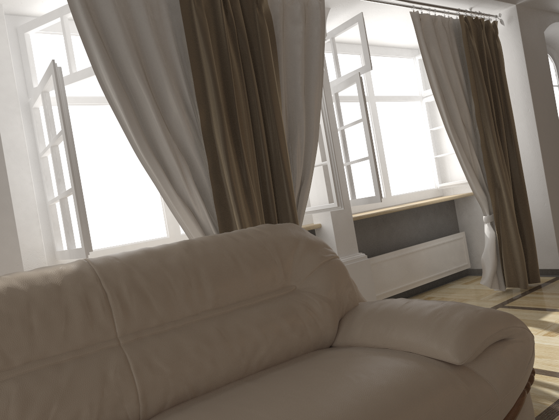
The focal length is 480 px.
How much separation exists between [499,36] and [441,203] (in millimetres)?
1554

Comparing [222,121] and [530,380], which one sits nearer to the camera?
[530,380]

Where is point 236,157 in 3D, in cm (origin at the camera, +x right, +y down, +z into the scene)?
(-22, -26, 244)

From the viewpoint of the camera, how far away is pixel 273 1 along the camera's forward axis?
279 cm

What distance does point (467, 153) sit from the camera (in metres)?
3.76

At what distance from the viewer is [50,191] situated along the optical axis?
8.98 feet

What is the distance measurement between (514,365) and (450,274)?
3.22 metres

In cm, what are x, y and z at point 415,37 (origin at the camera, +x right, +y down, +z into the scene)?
(126, -159, 447)

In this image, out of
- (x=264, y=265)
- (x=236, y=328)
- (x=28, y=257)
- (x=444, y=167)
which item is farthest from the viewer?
(x=444, y=167)

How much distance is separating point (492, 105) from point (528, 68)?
58cm

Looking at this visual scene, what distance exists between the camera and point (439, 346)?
4.46 feet

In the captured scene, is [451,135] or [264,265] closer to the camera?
[264,265]

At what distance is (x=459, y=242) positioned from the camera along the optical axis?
458 cm

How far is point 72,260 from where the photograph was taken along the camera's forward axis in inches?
111

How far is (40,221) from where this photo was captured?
2734 millimetres

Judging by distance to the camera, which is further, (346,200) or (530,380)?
(346,200)

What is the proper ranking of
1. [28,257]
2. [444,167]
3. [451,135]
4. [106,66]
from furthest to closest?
1. [444,167]
2. [451,135]
3. [28,257]
4. [106,66]

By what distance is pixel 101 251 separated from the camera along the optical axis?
2906mm

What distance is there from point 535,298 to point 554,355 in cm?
120

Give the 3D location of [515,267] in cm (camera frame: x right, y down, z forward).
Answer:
(184, 45, 377)

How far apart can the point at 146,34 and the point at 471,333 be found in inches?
76.0

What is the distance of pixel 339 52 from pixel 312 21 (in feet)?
4.34

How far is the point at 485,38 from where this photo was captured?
12.9ft
